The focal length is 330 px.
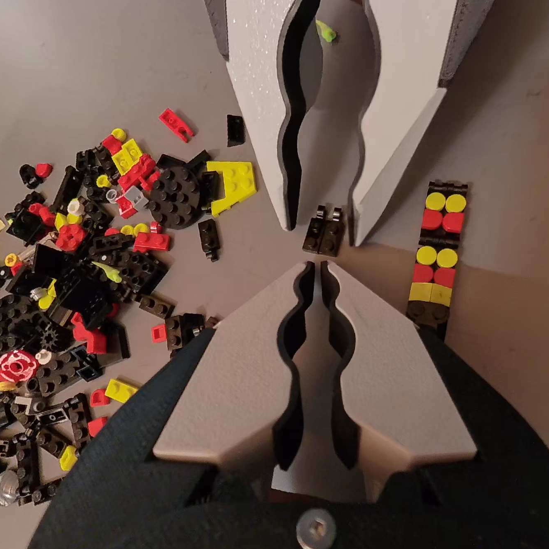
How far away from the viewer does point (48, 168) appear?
22.6cm

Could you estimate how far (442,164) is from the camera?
0.486ft

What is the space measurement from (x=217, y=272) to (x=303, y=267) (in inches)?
2.31

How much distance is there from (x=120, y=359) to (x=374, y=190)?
0.141m

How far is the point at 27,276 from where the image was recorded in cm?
19.8

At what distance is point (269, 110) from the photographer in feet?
0.411

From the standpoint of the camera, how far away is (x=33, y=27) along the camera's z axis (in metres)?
0.274

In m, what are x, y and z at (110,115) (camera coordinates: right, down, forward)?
(-0.092, -0.092, 0.225)

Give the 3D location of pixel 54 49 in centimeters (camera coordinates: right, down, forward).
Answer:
(-13.9, -14.6, 26.0)

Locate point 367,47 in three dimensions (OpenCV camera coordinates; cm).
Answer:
(5.2, -11.8, 18.0)

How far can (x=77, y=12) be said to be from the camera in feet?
0.864

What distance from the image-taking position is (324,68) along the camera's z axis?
0.185 metres

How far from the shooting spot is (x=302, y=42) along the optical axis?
4.88 inches

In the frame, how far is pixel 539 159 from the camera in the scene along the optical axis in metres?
0.133

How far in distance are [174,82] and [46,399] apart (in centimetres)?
18.7
